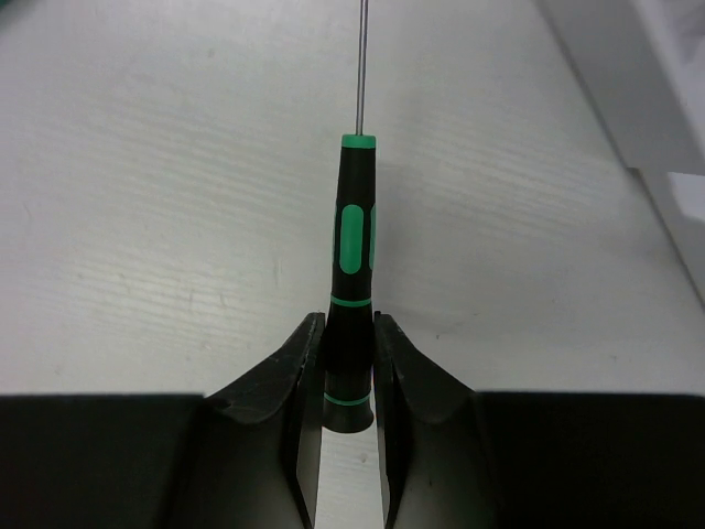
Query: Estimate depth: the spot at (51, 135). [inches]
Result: About 6.1in from the camera.
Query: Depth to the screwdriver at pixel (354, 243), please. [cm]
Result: The camera is 12.4cm from the screwdriver at pixel (354, 243).
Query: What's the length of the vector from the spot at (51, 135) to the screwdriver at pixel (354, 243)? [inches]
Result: That's roughly 4.7in.
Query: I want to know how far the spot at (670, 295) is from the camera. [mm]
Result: The spot at (670, 295) sits about 171mm away.
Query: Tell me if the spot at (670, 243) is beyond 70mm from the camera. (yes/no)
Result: Yes.
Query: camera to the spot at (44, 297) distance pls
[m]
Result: That's 0.173m.
